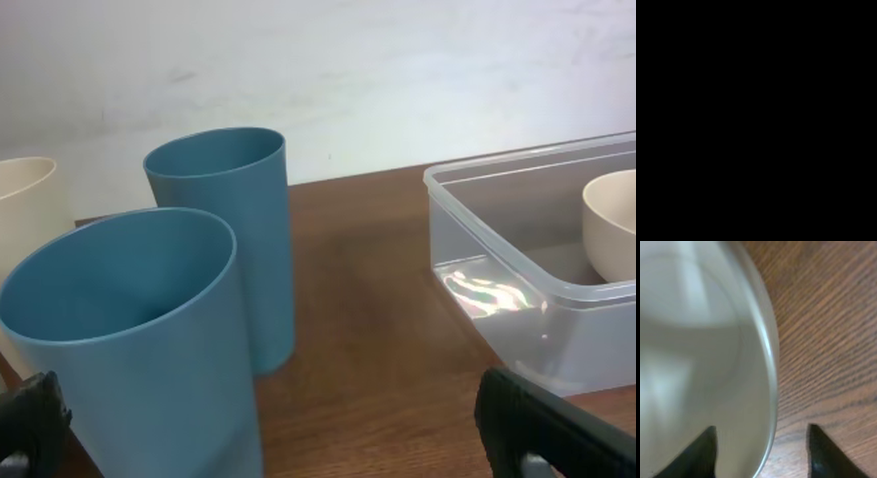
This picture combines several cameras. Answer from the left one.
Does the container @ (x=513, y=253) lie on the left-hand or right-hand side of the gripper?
Right

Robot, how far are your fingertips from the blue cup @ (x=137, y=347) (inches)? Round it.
Around 3 in

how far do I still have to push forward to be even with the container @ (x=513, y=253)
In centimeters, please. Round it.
Around 16 cm

